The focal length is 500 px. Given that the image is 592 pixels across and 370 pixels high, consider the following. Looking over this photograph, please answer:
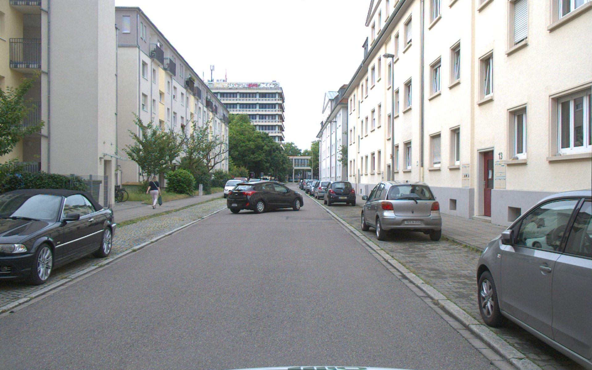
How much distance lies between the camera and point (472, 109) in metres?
17.7

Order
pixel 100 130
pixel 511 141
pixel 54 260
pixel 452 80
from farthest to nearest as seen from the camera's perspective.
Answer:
pixel 100 130 → pixel 452 80 → pixel 511 141 → pixel 54 260

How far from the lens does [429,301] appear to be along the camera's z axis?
6.55 m

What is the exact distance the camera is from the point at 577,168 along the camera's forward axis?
36.7 feet

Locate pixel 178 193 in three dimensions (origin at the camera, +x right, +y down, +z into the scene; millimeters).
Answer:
(-9685, 837, 39351)

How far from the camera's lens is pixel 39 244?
25.4 feet

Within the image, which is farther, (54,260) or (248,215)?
(248,215)

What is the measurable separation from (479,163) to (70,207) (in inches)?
519

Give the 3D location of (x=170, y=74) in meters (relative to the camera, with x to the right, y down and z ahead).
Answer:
(-13.88, -10.96, 53.12)

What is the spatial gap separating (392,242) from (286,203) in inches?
467

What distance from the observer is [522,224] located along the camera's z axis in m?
4.89

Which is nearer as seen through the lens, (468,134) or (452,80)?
(468,134)

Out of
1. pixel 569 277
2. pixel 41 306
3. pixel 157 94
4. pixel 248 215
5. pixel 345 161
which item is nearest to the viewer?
pixel 569 277

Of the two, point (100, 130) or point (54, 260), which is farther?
point (100, 130)

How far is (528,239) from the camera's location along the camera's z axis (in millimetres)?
4794

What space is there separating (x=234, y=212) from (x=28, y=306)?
55.8 ft

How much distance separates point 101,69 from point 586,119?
20404 millimetres

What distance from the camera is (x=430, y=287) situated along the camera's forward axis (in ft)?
23.6

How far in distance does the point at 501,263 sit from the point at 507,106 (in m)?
10.9

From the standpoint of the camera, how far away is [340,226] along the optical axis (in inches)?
658

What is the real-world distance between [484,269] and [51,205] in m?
8.53

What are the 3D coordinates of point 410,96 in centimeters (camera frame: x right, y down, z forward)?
(586, -437, 2654)

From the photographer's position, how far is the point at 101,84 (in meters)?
23.5
